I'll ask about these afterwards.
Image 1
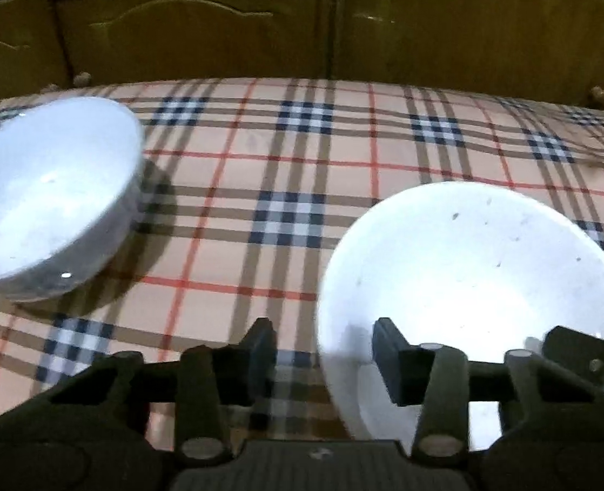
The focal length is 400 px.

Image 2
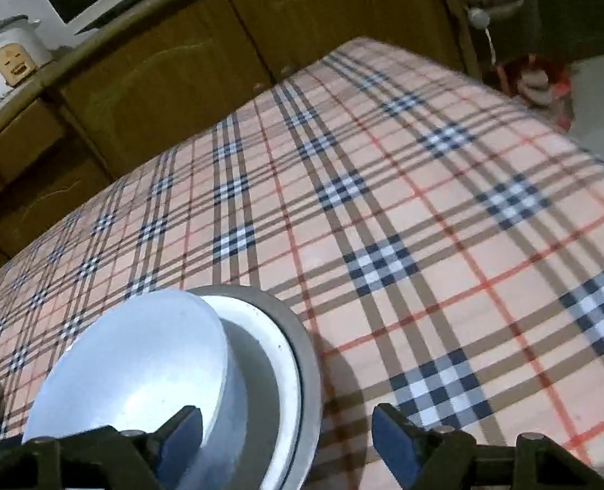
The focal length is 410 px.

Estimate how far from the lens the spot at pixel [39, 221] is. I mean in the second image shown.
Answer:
32.6 inches
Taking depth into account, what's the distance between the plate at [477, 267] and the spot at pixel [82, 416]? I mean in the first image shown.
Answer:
7.7 inches
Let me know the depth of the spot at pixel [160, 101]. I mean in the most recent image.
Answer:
28.8 inches
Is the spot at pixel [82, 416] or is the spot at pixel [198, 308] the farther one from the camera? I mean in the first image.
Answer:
the spot at pixel [198, 308]
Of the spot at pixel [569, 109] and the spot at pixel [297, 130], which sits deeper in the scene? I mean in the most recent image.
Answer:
the spot at pixel [569, 109]
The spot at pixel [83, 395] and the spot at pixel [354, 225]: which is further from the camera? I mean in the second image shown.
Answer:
the spot at pixel [354, 225]
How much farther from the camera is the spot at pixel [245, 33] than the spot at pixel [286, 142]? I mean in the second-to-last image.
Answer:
6.4 inches
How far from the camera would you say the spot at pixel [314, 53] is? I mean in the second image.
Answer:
28.2 inches
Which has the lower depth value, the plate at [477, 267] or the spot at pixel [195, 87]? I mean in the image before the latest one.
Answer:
the plate at [477, 267]
